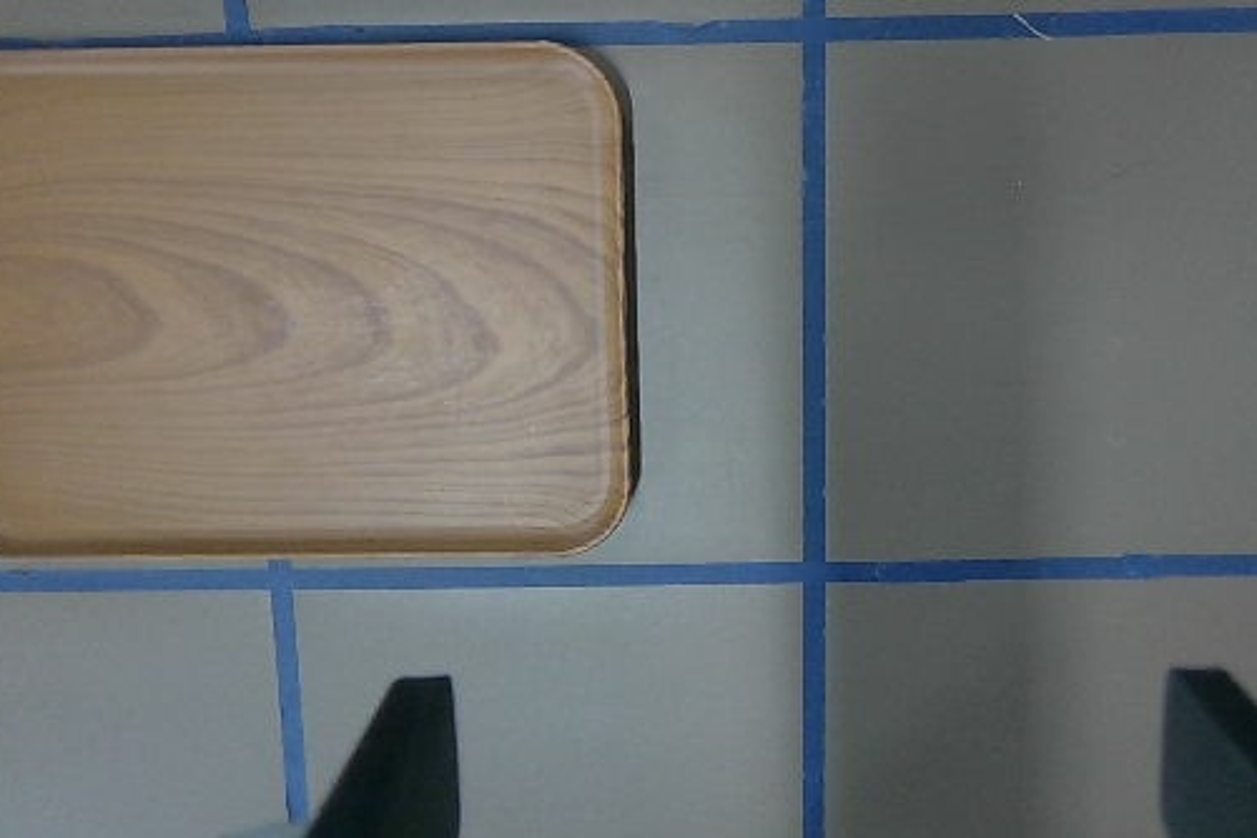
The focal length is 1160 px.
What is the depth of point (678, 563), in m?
0.527
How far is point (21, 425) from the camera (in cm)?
51.8
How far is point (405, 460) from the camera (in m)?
0.519
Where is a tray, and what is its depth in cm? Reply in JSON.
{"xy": [257, 299], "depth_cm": 50.8}
